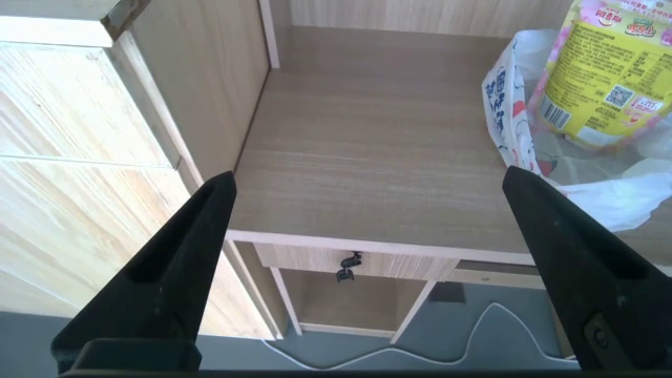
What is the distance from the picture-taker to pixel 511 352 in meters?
1.005

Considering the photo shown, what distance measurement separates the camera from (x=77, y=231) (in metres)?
0.464

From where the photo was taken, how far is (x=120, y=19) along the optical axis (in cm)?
22.6

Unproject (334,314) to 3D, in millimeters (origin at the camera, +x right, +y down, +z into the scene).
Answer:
(-15, 311, 914)

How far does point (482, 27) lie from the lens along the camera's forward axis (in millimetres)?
654

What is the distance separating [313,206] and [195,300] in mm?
345

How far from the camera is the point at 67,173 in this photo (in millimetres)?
354

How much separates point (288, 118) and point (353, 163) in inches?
5.13

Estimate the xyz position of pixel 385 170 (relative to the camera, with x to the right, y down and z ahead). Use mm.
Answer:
(63, -35, 476)

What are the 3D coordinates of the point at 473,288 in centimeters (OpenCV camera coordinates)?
(42.5, 29.5, 111.5)

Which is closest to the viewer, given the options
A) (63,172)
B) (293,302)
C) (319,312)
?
(63,172)

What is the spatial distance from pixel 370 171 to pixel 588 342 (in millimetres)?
394

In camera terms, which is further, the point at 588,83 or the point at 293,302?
the point at 293,302

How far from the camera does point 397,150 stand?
0.497 m

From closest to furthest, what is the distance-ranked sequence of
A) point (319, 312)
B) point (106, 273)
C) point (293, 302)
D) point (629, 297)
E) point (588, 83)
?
1. point (629, 297)
2. point (588, 83)
3. point (106, 273)
4. point (293, 302)
5. point (319, 312)

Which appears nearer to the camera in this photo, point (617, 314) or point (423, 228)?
point (617, 314)

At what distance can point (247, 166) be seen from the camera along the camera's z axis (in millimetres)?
474

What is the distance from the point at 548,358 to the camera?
0.999 m

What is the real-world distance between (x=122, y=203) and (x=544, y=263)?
0.424 meters

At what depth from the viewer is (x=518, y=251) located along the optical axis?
41.2cm

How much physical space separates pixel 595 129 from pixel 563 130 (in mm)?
38

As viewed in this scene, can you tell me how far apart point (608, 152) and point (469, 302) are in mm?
709

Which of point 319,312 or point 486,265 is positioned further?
point 319,312
